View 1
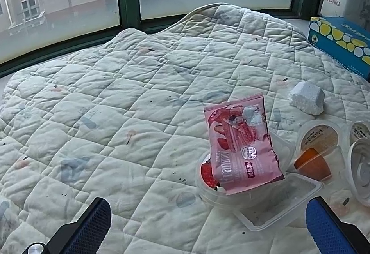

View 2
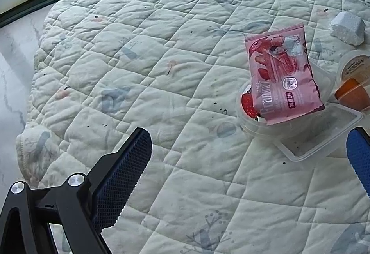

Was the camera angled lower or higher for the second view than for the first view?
lower

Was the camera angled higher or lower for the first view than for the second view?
higher

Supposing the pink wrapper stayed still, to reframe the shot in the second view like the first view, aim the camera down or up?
up

